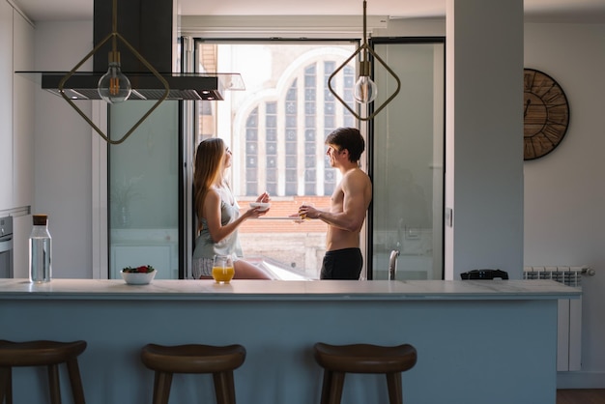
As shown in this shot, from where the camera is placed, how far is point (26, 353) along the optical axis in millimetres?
2816

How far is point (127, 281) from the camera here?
3281 millimetres

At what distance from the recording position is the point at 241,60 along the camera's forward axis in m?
18.7

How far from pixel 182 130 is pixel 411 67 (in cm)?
170

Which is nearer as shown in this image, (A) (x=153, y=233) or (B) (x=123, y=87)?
(B) (x=123, y=87)

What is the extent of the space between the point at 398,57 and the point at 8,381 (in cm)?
347

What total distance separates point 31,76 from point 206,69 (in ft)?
26.2

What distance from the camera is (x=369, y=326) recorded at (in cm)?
321

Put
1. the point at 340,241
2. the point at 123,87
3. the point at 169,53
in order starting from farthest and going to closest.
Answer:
the point at 340,241 → the point at 169,53 → the point at 123,87

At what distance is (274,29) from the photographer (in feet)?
17.5

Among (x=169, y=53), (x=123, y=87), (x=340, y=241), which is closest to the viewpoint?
(x=123, y=87)

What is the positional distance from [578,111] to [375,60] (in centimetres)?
152

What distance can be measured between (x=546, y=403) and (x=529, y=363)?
191 millimetres

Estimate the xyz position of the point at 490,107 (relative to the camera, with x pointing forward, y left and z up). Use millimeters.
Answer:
(4199, -1059, 531)

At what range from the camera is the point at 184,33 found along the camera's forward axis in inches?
210

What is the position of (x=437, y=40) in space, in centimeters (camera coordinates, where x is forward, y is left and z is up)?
(530, -96, 115)

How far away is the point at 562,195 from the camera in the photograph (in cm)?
541

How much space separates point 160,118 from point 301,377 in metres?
2.76

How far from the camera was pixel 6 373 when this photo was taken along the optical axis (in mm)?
2912

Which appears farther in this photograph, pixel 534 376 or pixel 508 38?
pixel 508 38

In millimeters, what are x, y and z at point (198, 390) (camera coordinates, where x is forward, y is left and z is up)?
(3197, 446, -810)

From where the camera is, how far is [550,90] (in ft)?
17.6

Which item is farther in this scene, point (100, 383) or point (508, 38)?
point (508, 38)
